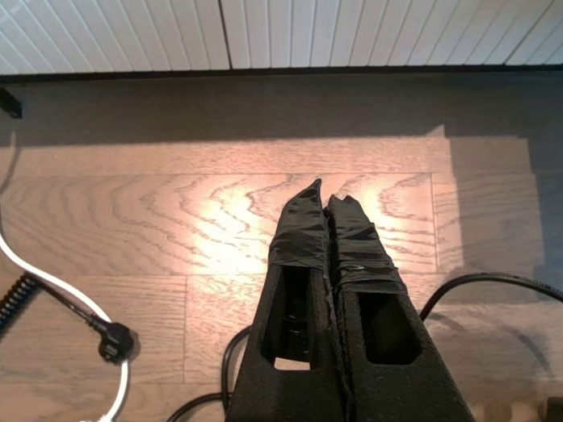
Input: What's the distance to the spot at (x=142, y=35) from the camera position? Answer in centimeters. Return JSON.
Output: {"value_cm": 51.8}
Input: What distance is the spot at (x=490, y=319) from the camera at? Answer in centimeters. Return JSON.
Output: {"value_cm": 64.1}
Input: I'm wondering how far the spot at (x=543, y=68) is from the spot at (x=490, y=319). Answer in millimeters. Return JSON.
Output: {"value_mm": 344}
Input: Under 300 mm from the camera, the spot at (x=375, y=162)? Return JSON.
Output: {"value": false}
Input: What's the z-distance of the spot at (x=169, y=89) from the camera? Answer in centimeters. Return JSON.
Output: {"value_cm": 70.9}
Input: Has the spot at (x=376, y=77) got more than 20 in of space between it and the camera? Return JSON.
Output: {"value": true}
